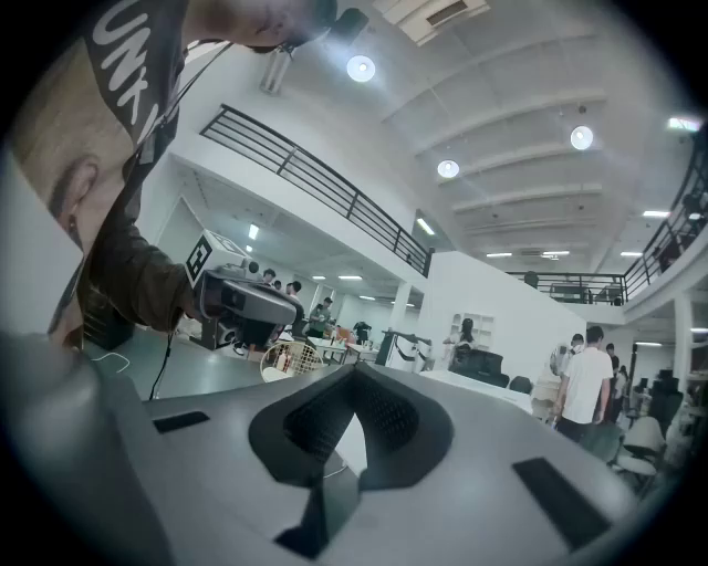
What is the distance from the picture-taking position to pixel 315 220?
2745mm

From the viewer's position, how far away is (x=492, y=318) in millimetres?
2874

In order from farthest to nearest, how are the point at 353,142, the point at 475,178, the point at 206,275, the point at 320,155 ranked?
1. the point at 475,178
2. the point at 353,142
3. the point at 320,155
4. the point at 206,275

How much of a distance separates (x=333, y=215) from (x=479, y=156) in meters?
4.31

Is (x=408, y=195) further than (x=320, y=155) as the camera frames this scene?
Yes

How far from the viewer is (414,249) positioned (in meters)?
4.52

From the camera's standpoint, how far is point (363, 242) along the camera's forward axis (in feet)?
10.80

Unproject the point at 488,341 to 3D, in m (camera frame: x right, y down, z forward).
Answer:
(2.731, 1.245, 2.773)

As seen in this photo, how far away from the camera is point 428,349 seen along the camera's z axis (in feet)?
11.88

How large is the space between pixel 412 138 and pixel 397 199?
1.76 m

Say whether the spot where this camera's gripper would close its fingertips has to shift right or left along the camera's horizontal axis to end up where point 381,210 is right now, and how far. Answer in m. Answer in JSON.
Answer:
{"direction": "right", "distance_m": 0.599}

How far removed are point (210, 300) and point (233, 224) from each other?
469.6cm

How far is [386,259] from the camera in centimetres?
365.7

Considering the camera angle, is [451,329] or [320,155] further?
[451,329]

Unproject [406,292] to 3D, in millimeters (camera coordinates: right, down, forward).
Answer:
(1293, 299, 4104)

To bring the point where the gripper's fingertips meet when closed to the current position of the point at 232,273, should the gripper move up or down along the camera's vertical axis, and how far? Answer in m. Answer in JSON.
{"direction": "up", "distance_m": 0.062}

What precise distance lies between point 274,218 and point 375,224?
7.137ft

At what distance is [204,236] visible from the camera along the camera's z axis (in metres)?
0.17

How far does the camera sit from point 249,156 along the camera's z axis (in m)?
2.10

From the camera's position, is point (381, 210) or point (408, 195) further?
point (408, 195)

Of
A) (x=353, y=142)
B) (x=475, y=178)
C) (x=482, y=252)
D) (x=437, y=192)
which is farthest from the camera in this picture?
(x=482, y=252)

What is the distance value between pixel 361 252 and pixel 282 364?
242.7cm

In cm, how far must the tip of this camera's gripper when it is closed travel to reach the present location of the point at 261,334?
16.2

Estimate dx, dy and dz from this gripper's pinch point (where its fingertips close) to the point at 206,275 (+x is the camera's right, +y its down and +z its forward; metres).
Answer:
(-0.169, -0.059, 0.051)

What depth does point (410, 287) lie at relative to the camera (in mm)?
4208

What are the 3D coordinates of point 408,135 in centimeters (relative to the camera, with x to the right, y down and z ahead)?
(138.9, -380.1, 341.2)

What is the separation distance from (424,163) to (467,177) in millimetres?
1379
